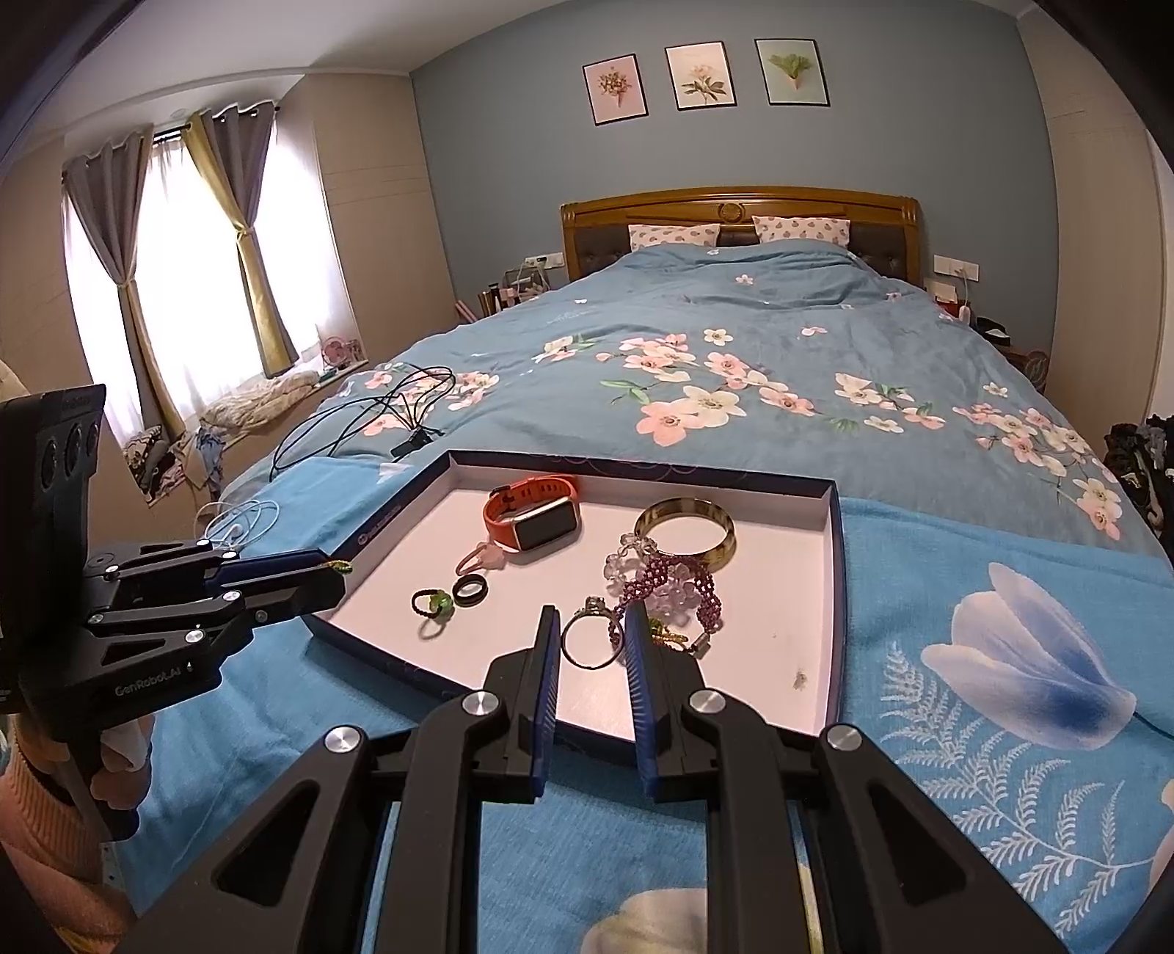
Q1. distance camera the orange smartwatch at pixel [527, 514]
In centimeters, please.
A1. approximately 28.0cm

Q2. Please check if the orange smartwatch at pixel [527, 514]'s width goes beyond 8cm.
A2. nope

Q3. What is the distance between the camera and the light blue flowered blanket at pixel [646, 359] in centimeters?
A3. approximately 68.3cm

